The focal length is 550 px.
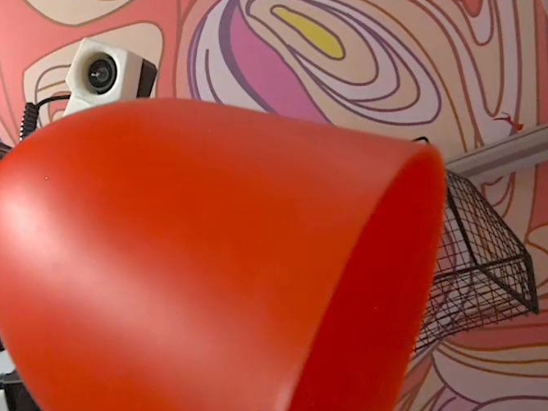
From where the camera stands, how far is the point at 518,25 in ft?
2.423

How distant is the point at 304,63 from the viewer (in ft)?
2.352

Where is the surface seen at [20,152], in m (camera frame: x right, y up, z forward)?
(-0.055, 0.010, 0.111)

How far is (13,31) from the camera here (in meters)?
0.663

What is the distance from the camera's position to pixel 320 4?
708 millimetres

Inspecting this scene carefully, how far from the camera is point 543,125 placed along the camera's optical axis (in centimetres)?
75.8

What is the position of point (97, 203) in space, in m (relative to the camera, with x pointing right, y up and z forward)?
(-0.031, 0.000, 0.094)

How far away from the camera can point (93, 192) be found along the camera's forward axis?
96 mm

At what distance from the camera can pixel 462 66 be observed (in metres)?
0.739

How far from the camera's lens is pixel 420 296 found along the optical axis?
0.482ft

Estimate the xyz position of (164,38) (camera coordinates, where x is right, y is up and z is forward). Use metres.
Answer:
(-0.140, 0.201, 0.690)

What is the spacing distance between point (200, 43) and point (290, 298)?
658 millimetres

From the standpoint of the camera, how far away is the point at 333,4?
0.709 meters
